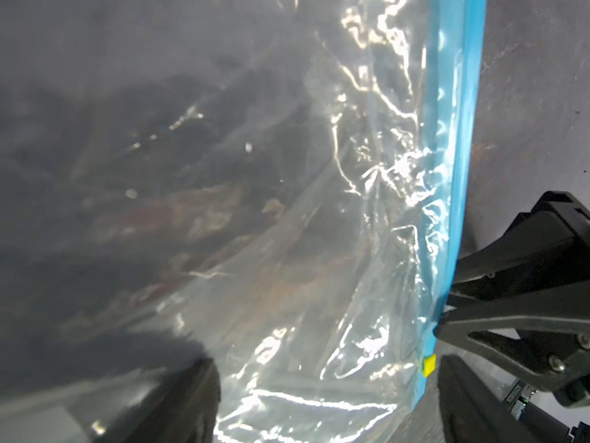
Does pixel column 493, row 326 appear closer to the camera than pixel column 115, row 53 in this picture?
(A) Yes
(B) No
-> (B)
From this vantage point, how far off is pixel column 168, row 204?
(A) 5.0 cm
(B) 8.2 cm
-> (B)
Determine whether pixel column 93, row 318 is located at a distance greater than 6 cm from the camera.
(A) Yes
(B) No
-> (A)
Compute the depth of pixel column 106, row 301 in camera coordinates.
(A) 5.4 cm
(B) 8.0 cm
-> (B)
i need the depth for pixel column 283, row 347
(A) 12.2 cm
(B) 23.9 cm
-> (A)
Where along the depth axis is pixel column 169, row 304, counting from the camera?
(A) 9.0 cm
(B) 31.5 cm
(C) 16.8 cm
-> (A)
